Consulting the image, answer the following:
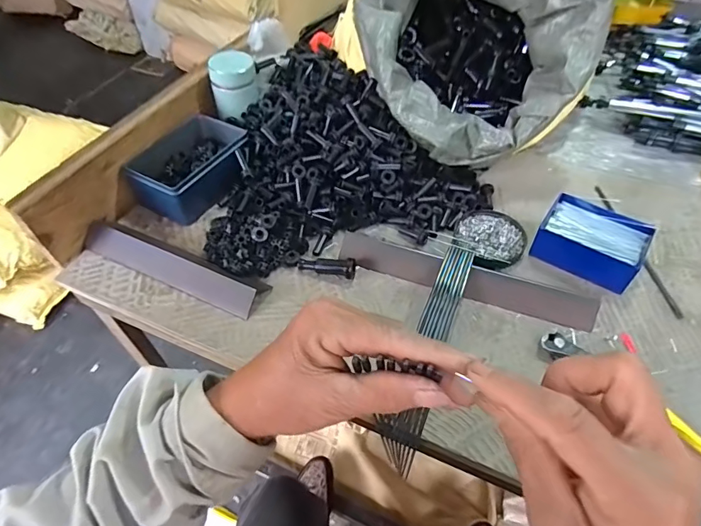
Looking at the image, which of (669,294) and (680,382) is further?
(669,294)

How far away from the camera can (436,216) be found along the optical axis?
1.868 ft

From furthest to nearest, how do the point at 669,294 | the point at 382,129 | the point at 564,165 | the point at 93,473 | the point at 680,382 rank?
the point at 564,165 > the point at 382,129 > the point at 669,294 > the point at 680,382 > the point at 93,473

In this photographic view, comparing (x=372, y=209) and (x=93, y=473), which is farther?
(x=372, y=209)

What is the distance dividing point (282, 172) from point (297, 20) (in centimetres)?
41.9

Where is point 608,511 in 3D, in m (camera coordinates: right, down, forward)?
(0.090, 0.087, 0.155)

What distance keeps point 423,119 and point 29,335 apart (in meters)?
1.541

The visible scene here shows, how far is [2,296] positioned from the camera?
1475 millimetres

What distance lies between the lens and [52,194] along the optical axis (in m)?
0.495

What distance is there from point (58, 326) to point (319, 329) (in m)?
1.612

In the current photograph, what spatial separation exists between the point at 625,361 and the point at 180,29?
9.311ft

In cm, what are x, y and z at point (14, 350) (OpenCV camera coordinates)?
(-110.2, 28.6, 146.0)

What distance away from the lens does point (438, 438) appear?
0.397 metres

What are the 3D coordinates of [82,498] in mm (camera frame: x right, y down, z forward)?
(-135, 119, 225)

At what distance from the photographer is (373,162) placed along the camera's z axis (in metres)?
0.569

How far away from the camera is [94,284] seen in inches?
20.59

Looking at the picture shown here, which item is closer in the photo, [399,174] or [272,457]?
[399,174]

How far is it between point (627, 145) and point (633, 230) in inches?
10.05

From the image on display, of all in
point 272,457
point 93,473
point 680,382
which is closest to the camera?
point 93,473

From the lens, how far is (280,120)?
0.613m

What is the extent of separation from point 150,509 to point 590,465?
208mm

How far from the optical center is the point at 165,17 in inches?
96.09

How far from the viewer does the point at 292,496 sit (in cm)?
56.6
